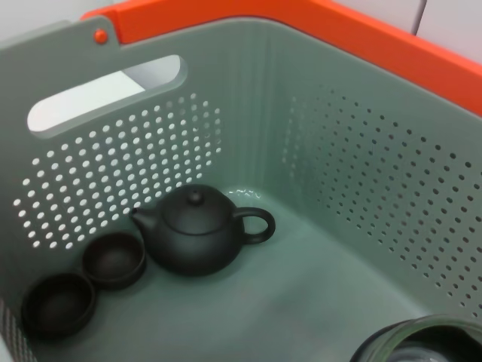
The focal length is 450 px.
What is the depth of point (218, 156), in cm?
40.3
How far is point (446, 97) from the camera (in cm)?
27.0
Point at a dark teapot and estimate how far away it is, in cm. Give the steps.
Location: (193, 233)
Edge pixels: (148, 252), (246, 207)
Size in pixels = √((246 - 148)² + (252 - 207)²) = 108 px
True size ≈ 8.5 cm
Distance from the camera = focal length · true size / size in pixels = 450 · 8.5 / 108 = 35.4 cm
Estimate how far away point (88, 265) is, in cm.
35.2
